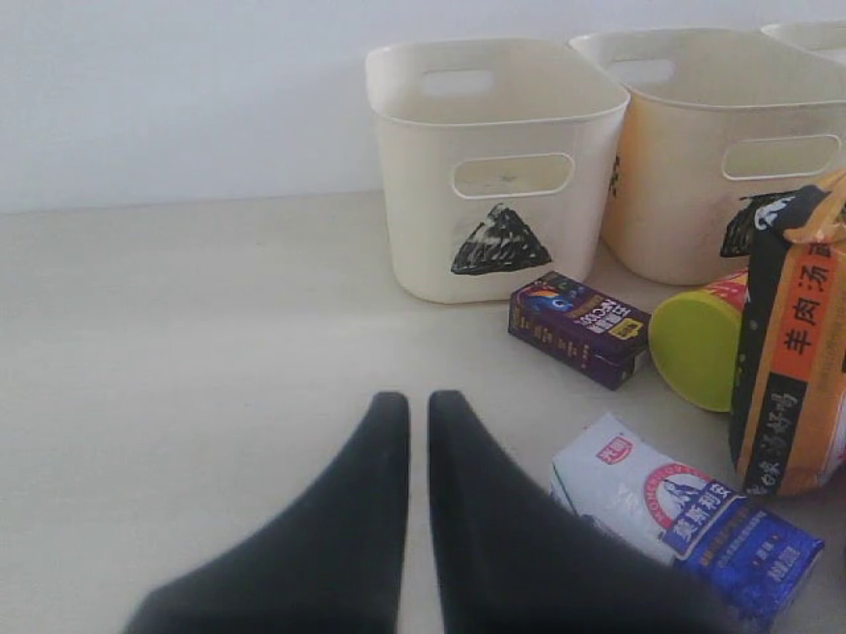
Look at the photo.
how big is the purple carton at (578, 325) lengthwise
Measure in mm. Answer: Estimated 93 mm.
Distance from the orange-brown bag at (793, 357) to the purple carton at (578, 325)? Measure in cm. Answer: ~14.4 cm
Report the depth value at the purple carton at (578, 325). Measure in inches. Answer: Roughly 15.8 in from the viewpoint.
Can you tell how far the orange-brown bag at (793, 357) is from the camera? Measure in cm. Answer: Maybe 26.9 cm.
